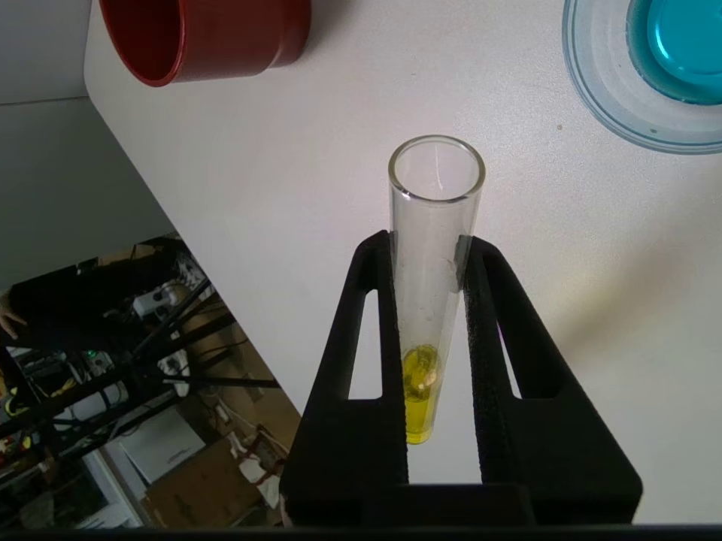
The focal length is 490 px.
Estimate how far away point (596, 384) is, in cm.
25.9
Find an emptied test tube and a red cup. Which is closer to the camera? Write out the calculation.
Emptied test tube: pixel (444, 226), depth ≈ 10.7 cm
Red cup: pixel (183, 40), depth ≈ 23.2 cm
Depths: 10.7 < 23.2
Closer to the camera: emptied test tube
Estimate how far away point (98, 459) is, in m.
2.345
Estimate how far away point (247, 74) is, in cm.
29.4
